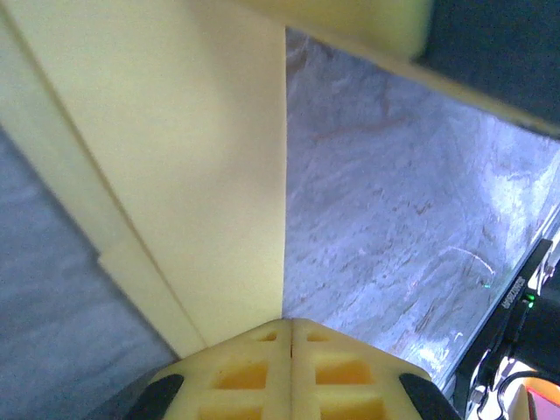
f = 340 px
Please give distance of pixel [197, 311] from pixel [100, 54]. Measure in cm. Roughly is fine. 5cm
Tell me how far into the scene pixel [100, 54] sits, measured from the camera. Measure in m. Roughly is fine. 0.05m
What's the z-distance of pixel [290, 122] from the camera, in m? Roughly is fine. 0.08m
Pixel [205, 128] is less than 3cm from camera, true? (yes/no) no
